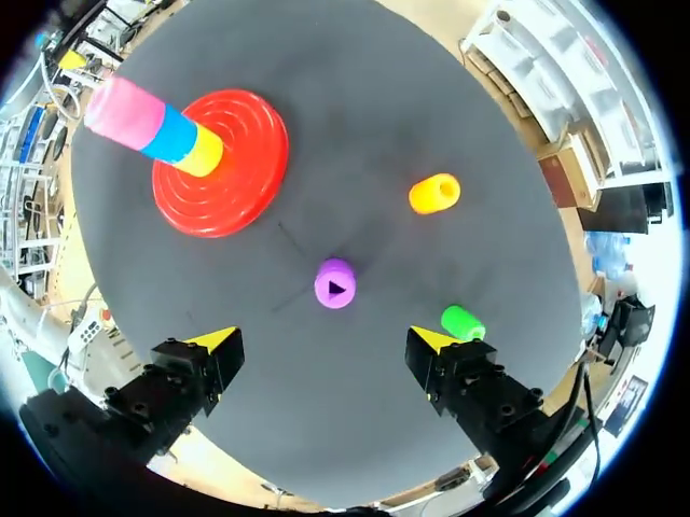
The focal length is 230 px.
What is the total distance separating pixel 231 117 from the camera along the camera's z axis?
0.191 metres

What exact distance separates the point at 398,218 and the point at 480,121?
171mm

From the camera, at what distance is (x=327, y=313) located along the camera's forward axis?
0.743 ft

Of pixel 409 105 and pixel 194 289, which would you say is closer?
pixel 409 105

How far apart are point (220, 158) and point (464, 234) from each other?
262mm

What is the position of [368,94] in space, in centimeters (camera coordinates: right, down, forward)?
(3.9, -17.4, 20.6)

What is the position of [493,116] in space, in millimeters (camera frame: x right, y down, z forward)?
(204, -172, 197)

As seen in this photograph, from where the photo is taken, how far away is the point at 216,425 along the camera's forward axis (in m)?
0.247

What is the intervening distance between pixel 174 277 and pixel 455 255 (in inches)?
12.80

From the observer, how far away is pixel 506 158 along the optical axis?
0.663 feet

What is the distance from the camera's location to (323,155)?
8.47 inches

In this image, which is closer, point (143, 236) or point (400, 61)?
point (400, 61)

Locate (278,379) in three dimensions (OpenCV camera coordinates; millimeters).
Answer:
(-63, 152, 234)

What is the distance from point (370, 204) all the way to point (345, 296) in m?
0.097

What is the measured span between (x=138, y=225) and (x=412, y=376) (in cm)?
40.4

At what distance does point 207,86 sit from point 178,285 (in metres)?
0.265

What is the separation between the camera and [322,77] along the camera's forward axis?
0.206 meters

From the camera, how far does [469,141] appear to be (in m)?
0.204

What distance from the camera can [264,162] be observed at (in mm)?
194

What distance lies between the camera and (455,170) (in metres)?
0.209
